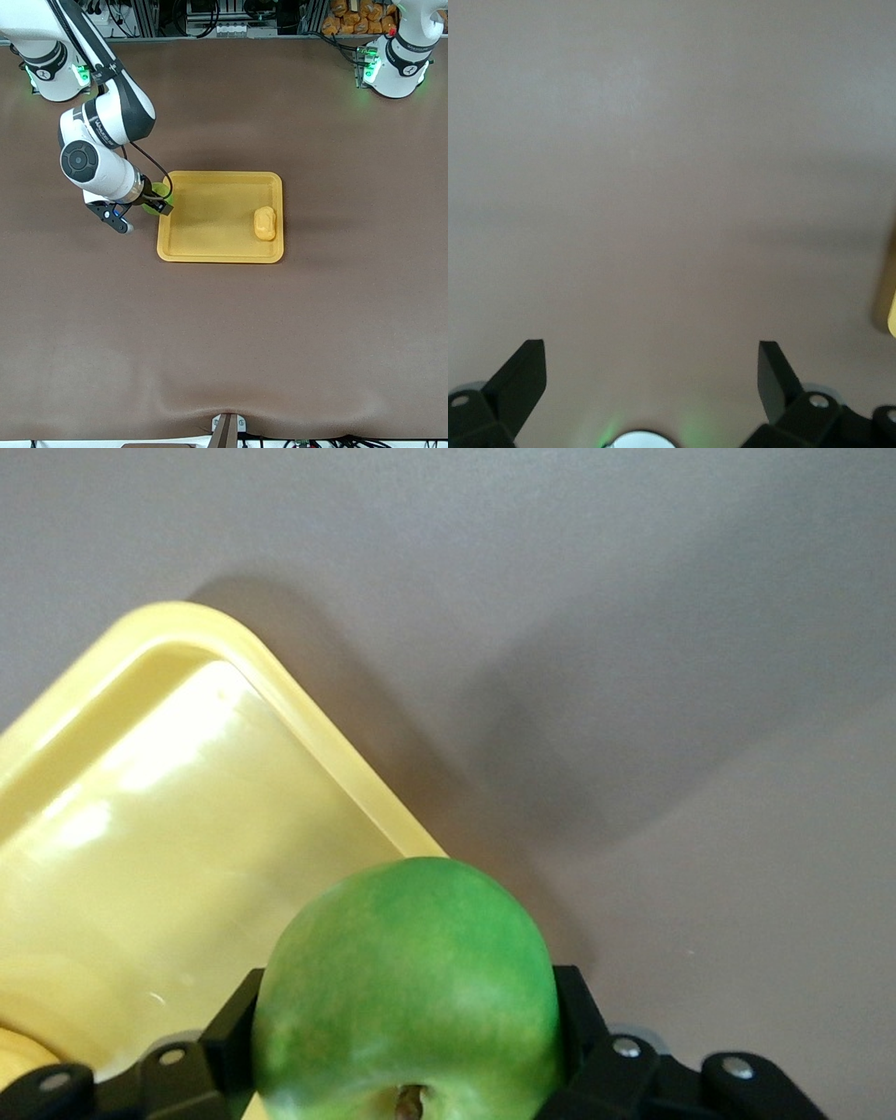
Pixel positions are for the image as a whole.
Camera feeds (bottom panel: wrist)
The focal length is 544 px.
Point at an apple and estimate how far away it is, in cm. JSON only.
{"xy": [405, 994], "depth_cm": 11.5}
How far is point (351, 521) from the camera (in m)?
0.201
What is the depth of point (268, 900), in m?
0.260
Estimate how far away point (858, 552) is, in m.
0.202
